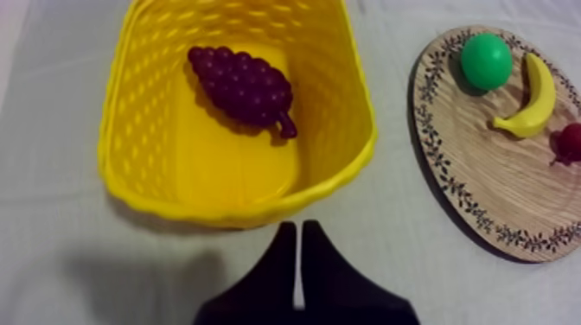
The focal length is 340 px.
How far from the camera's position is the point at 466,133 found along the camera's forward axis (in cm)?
34.6

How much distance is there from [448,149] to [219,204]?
24.4 centimetres

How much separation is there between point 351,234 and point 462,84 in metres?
0.238

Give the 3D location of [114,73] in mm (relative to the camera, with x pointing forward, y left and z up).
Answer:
(238, 143, 74)

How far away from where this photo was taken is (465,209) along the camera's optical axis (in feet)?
1.004

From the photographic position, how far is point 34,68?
367mm

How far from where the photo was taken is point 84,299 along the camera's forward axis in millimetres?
272

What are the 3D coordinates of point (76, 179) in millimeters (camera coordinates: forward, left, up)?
(315, 236, -16)

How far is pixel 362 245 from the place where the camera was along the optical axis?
0.303 m

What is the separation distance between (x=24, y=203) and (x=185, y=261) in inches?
8.73

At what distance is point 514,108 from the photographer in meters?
0.363

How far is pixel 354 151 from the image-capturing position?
232mm

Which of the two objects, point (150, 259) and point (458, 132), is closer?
point (150, 259)

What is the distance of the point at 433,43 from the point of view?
0.378 metres

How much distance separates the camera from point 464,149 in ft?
1.104

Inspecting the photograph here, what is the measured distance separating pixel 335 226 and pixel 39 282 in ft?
1.074

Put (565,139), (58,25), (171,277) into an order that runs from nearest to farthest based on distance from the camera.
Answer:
(171,277) → (565,139) → (58,25)

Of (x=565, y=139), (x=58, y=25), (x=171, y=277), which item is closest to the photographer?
(x=171, y=277)

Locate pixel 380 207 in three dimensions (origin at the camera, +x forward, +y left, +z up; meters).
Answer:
(0.317, -0.088, -0.041)

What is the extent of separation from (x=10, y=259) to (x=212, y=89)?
314 mm

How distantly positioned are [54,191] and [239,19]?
0.933 feet

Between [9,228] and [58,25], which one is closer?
[9,228]
